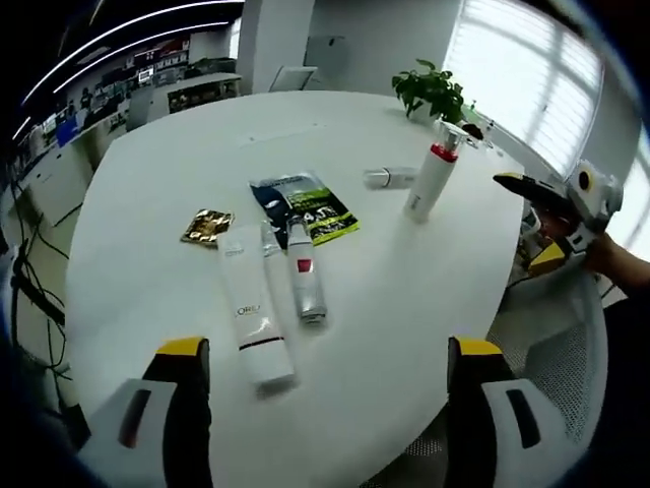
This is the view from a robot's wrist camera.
Measured from the camera, is the surface at (407, 89) farther than the surface at (257, 337)?
A: No
B: Yes

B

distance camera the surface at (243, 343)
A: 157 mm
B: 726 mm
C: 338 mm

A

Is the surface at (366, 141) or the surface at (155, 248) the nearer one?
A: the surface at (155, 248)
B: the surface at (366, 141)

A

From where the camera is, is the surface at (340, 333) the more distant one compared to the surface at (406, 260)?
A: No
B: Yes

A

Let me check the distance from the surface at (155, 248) to the surface at (366, 141).
A: 538 mm
B: 380 mm

A

how far between the surface at (243, 343) and the surface at (340, 333)
A: 54 mm
B: 97 mm

B

